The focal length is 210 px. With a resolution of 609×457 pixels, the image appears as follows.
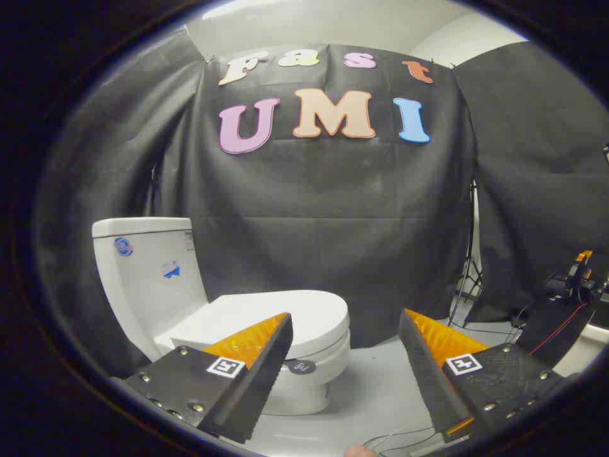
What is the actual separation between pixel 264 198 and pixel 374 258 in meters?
0.538

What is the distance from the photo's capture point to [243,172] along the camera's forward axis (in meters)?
0.845

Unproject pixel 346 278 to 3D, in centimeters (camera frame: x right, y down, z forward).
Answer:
(17.0, 23.8, 83.0)

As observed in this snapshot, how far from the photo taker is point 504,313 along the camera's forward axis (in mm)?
624

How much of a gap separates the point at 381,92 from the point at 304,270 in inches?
41.87

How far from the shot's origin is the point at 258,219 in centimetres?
84.7

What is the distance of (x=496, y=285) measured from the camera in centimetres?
68.4

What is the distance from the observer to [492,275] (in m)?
0.708

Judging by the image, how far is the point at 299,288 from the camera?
85.2 centimetres

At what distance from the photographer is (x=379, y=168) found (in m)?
0.812

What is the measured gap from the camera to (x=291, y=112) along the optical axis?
0.824 metres

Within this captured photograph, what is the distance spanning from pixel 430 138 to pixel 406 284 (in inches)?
32.09

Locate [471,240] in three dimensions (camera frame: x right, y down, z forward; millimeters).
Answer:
(834, 65, 803)

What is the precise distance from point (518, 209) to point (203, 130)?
1574 mm

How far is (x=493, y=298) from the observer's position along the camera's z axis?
2.260 feet

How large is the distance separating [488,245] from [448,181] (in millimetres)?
442

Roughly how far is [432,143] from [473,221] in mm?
501

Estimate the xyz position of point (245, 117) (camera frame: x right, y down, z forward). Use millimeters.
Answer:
(-316, -605, 849)
